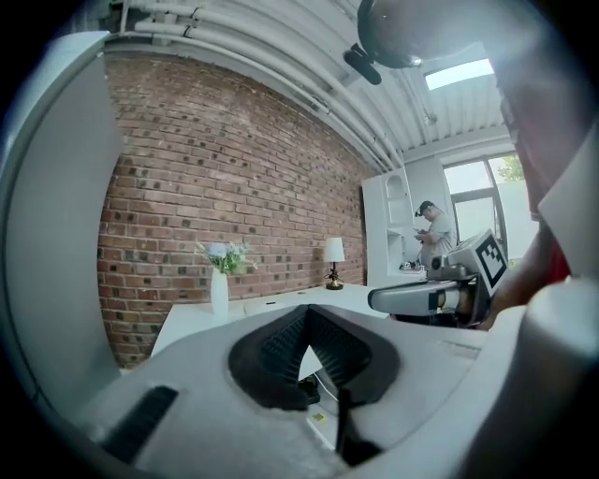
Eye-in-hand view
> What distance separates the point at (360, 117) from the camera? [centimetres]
approximately 139.7 cm
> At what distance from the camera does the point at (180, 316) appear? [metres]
approximately 0.426 m
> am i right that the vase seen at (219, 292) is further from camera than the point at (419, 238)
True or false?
false
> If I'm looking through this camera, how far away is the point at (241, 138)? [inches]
approximately 31.0 in
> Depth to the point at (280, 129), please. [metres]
approximately 0.994 m
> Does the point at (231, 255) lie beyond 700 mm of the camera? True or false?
false
